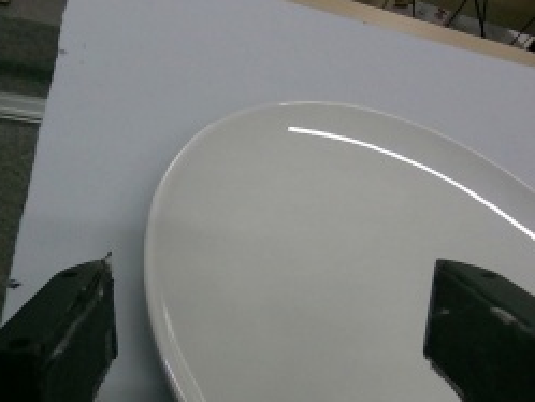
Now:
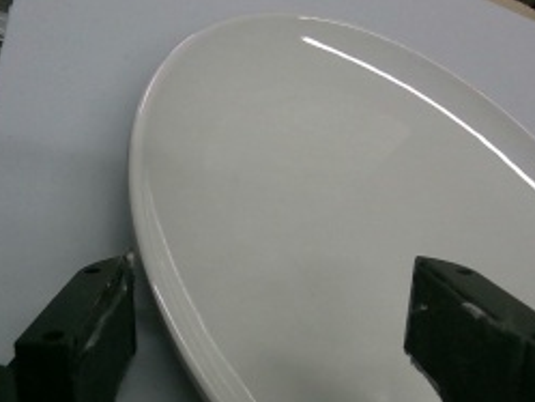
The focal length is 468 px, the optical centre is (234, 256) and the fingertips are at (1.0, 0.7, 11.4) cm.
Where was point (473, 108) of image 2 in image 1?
[463, 164]
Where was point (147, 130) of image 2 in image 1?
[163, 205]
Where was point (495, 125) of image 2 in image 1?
[485, 179]
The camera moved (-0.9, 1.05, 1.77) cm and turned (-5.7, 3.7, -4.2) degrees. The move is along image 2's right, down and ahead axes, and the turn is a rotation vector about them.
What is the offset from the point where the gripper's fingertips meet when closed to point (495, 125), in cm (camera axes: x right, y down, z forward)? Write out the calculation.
Match in image 1: (485, 179)
Lens distortion: small
Without the rotation = (485, 179) rotated by (5.7, -3.7, 4.2) degrees = (458, 151)
Disparity in x = 458 − 495 = -37 px
Pixels from centre = 458 − 234 = 224 px
Depth = (focal length × move right − pixels from centre × move ahead) / disparity = (468 × (-0.9) − 224 × 1.77) / (-37) = (-421.2 − 396.48) / (-37) = -817.68 / (-37) = 22.1 cm
Right of the camera = (x − centre x) × depth / focal length = (495 − 234) × 22.1 / 468 = 12.3 cm
Down from the camera = (y − centre y) × depth / focal length = (125 − 256) × 22.1 / 468 = -6.2 cm
Offset = (right, down, depth) − fingertips = (12.3, -6.2, 22.1) − (1.0, 0.7, 11.4) = (11.3, -6.9, 10.7) cm
Between the fingers? no
